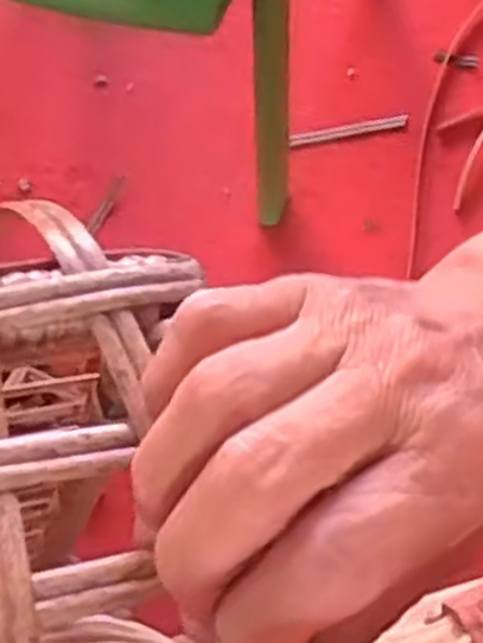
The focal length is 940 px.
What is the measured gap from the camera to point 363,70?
0.998 meters

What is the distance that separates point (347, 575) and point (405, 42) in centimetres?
92.5

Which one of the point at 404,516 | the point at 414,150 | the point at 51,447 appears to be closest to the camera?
the point at 404,516

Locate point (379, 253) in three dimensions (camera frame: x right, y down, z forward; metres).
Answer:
(0.137, -0.068, 0.922)

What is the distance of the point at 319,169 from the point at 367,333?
753mm

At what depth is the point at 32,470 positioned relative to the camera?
0.758ft

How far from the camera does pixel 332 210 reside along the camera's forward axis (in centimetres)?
94.6

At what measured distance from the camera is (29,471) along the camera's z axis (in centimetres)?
23.1

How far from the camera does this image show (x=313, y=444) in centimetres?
20.0

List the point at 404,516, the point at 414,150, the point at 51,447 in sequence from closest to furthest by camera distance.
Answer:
the point at 404,516
the point at 51,447
the point at 414,150

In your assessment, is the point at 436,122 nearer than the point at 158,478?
No

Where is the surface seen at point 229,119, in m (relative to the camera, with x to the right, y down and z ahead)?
(-0.013, -0.220, 1.006)

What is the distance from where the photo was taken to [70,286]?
0.247m

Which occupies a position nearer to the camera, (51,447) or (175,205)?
(51,447)

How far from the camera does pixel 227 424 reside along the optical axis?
0.669 ft

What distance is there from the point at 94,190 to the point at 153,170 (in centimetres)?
6.5

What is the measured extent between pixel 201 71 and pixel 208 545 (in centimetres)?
86.8

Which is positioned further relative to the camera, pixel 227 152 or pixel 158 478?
pixel 227 152

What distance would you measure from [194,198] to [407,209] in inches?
8.73

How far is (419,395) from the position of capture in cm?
21.1

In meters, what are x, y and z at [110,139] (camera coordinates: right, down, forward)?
(-0.137, -0.192, 0.977)

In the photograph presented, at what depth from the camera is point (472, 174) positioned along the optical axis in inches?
38.89

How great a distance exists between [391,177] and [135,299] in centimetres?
73.2
